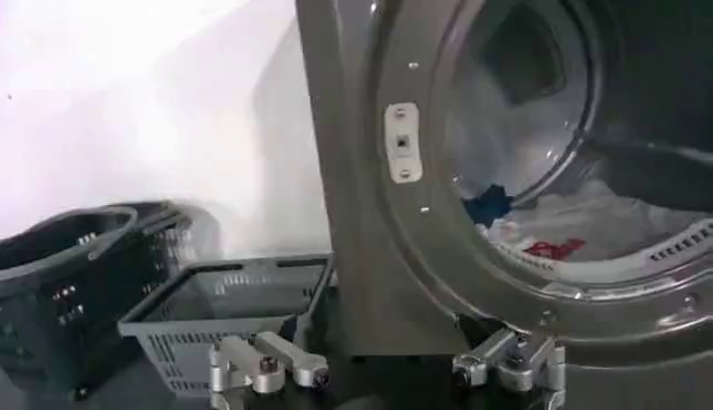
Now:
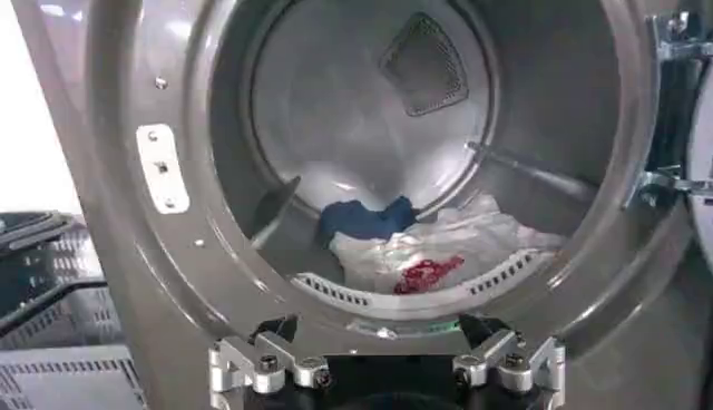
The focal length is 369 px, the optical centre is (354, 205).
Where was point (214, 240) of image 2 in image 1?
[438, 207]
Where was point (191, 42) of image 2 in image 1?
[444, 32]
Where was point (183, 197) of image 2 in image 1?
[417, 169]
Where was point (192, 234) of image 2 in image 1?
[419, 202]
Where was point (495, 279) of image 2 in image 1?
[676, 246]
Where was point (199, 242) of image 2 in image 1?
[425, 209]
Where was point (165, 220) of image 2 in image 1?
[398, 188]
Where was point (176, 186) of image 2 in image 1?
[412, 159]
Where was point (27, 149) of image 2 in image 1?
[145, 146]
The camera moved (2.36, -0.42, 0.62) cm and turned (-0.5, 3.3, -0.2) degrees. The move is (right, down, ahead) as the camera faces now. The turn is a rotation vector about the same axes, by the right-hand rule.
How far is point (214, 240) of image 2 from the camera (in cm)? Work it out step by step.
Same point in image 1: (438, 207)
Lens distortion: small
Corrected for the turn = (438, 207) rotated by (0.5, -3.3, 0.2) degrees = (416, 204)
Disparity in x = 416 - 214 = 202 px
Pixels from centre = 416 - 354 = 62 px
Depth = (focal length · move right - pixels from centre · move ahead) / disparity = (369 · 2.36 - 62 · 0.62) / 202 = (870.84 - 38.44) / 202 = 832.4 / 202 = 4.1 cm
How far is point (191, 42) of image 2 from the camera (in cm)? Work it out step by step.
Same point in image 1: (444, 32)
Lens distortion: small
Corrected for the turn = (444, 32) rotated by (0.5, -3.3, 0.2) degrees = (423, 30)
Disparity in x = 423 - 191 = 232 px
Pixels from centre = 423 - 354 = 69 px
Depth = (focal length · move right - pixels from centre · move ahead) / disparity = (369 · 2.36 - 69 · 0.62) / 232 = (870.84 - 42.78) / 232 = 828.06 / 232 = 3.6 cm
